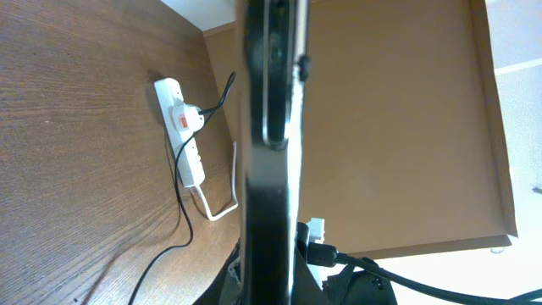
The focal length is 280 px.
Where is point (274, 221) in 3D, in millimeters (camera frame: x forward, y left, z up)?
(57, -1, -14)

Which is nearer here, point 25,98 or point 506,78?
point 25,98

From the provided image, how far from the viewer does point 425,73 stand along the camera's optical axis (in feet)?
2.669

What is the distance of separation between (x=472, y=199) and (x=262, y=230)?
3.255 ft

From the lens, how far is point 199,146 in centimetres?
64.5

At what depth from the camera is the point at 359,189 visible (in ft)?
2.908

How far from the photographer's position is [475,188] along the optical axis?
822 millimetres

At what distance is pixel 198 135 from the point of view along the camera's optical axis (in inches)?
25.77

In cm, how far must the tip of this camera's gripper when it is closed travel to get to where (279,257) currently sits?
3.8

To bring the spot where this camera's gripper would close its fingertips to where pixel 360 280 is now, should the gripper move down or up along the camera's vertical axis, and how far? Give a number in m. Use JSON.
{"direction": "down", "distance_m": 0.090}

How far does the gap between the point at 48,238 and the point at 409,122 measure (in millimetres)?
875

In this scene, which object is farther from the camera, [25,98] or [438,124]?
[438,124]

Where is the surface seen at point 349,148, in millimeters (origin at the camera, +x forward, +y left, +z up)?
(875, -247, 14)

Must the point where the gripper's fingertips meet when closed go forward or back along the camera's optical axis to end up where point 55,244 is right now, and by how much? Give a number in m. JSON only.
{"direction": "forward", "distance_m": 0.159}

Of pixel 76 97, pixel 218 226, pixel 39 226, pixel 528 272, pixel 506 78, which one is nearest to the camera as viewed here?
pixel 39 226

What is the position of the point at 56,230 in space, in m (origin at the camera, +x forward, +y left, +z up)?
(0.258, 0.205, -0.074)

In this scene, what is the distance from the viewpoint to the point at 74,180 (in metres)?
0.291

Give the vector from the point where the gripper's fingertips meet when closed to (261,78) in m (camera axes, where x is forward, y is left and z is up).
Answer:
(-0.044, 0.001, 0.048)

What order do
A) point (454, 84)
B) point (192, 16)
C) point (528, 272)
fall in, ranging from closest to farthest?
point (192, 16) < point (454, 84) < point (528, 272)

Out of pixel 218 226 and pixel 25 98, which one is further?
pixel 218 226

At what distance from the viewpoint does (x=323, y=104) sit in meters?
0.872

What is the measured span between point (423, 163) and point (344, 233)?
33.4cm

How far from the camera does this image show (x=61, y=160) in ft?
0.921

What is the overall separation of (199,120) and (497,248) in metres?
0.944

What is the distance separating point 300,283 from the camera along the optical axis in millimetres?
62

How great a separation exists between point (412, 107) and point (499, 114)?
22.7 cm

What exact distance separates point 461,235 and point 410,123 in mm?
384
